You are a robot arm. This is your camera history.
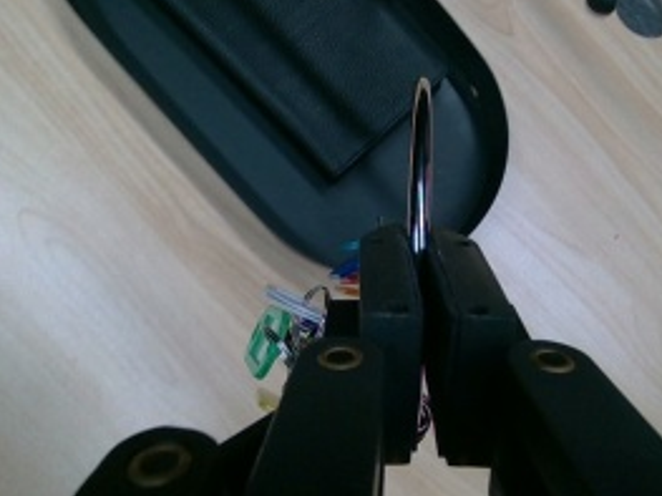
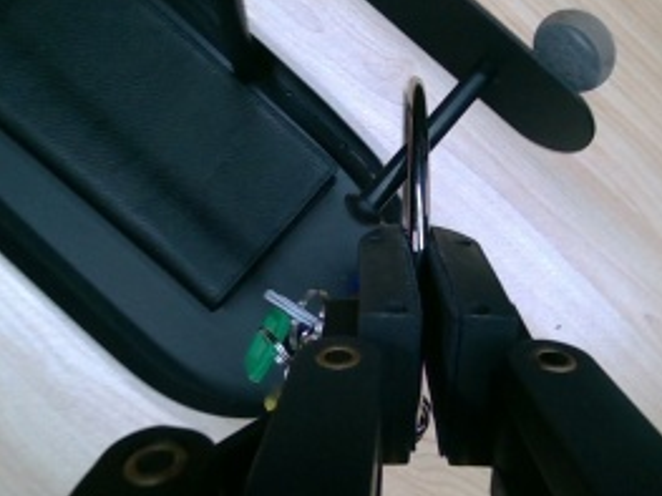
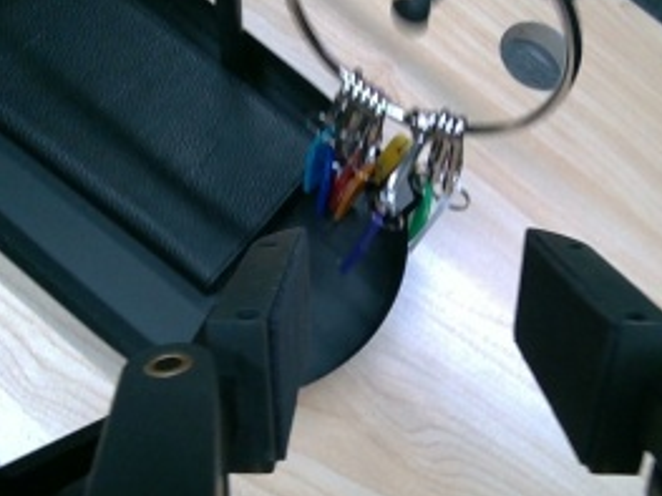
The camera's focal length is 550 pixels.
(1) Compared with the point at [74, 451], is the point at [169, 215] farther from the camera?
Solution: Yep.
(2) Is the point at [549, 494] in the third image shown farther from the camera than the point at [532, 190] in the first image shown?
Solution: Nope.
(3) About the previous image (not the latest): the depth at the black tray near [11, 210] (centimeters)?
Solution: 28.7
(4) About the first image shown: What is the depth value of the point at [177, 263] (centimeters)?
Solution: 31.2
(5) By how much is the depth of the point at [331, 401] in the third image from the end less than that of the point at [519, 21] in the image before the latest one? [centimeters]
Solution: 24.2
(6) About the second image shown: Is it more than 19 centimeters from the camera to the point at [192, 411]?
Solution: Yep.
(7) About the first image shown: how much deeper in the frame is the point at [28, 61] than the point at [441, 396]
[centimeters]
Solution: 23.1
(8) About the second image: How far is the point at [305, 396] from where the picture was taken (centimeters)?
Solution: 6.7
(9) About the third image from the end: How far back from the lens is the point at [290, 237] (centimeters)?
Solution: 31.6
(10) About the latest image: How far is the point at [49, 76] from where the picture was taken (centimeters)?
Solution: 29.6
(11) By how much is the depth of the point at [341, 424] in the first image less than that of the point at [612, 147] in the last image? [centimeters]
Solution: 26.3
